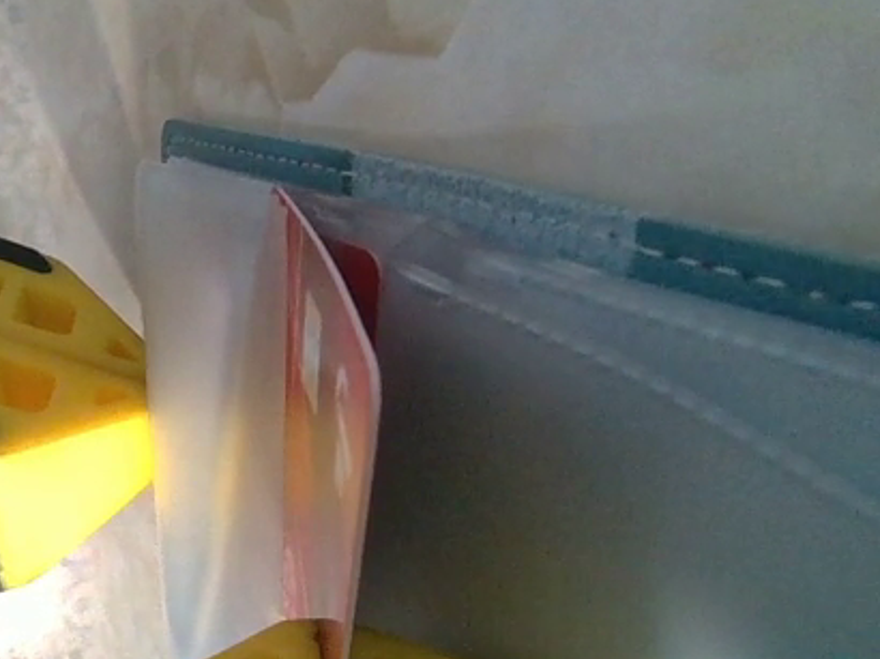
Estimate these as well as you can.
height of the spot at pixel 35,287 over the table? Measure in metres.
0.022
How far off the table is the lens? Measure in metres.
0.058
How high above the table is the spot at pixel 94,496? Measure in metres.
0.020
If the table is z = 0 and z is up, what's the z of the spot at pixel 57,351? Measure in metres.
0.022
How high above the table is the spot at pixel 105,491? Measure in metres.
0.017
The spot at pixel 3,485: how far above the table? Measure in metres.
0.036
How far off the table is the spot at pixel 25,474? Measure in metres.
0.032
